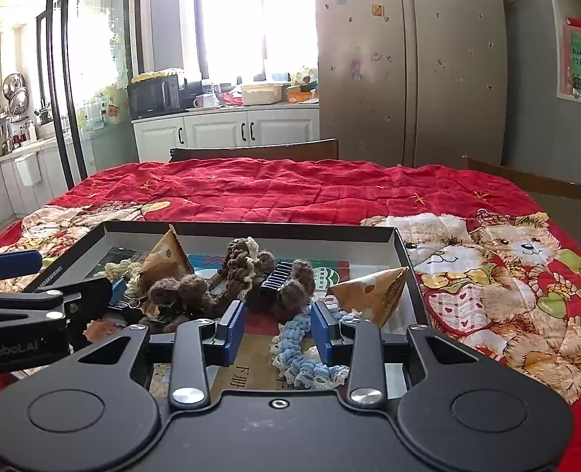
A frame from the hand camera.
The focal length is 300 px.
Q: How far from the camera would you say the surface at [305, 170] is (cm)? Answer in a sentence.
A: The depth of the surface at [305, 170] is 53 centimetres.
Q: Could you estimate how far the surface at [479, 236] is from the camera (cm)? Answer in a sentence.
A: The estimated depth of the surface at [479, 236] from the camera is 31 centimetres.
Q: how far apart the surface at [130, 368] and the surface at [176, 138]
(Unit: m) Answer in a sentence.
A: The surface at [176, 138] lies at a distance from the surface at [130, 368] of about 2.06 metres.
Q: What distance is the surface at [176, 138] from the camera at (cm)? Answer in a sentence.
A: The camera sees the surface at [176, 138] at a depth of 186 centimetres.
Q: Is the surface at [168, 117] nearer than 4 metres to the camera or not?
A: yes
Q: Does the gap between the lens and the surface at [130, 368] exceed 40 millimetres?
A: yes
